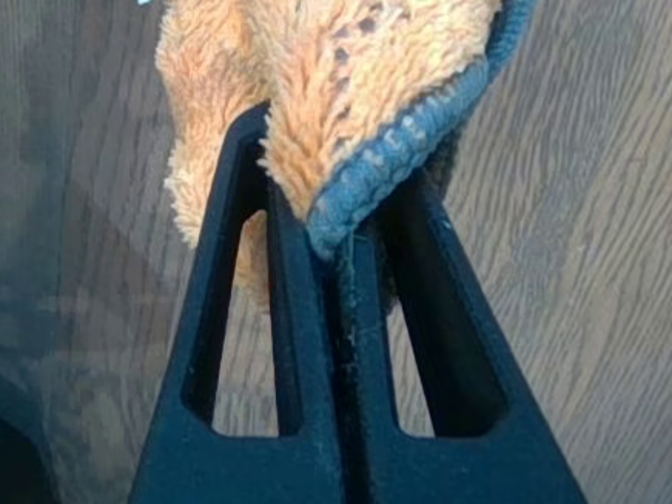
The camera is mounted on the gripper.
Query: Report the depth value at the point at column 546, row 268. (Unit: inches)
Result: 20.5 inches
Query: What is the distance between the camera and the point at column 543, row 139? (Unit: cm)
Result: 47.9 centimeters
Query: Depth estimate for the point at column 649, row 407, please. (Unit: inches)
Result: 22.6 inches
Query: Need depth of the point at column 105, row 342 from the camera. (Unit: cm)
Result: 54.0 centimeters
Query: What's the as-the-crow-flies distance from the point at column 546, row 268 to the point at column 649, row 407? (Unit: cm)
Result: 11.3 centimeters
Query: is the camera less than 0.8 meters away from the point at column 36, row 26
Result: yes
